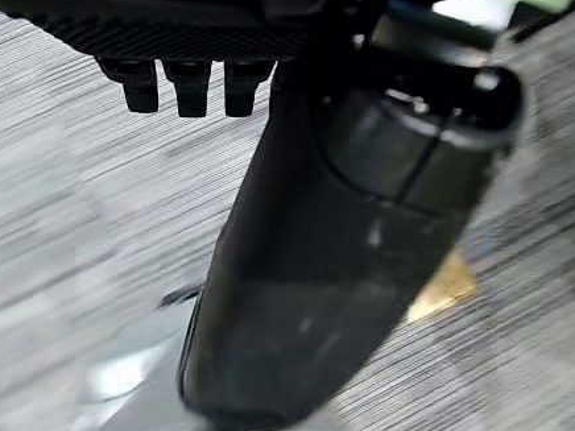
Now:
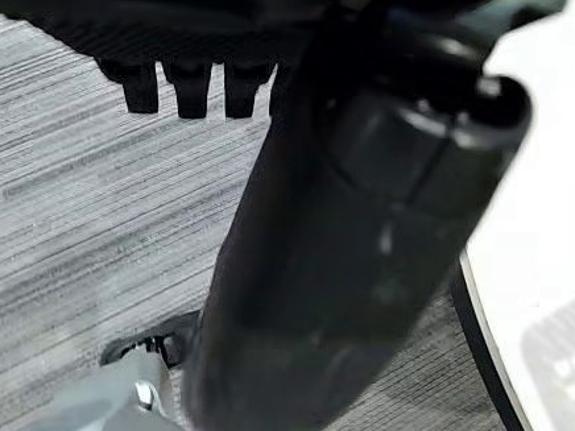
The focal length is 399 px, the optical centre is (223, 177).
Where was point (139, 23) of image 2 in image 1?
on the gripper
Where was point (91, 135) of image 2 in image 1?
hidden
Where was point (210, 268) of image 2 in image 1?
hidden
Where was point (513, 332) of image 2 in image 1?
out of view
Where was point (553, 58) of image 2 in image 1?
out of view
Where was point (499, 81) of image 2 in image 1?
on the gripper
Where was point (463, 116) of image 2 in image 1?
on the gripper
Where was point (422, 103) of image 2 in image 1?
on the gripper
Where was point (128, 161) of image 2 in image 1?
hidden
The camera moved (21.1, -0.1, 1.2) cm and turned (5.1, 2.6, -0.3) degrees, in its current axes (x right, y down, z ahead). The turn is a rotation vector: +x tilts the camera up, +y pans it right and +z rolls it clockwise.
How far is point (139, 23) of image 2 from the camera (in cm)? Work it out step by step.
Same point in image 1: it moves with the camera, so can't triangulate
Depth ≈ 6.4 cm
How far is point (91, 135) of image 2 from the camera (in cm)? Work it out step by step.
Same point in image 1: hidden, so can't triangulate
Depth ≈ 65.1 cm
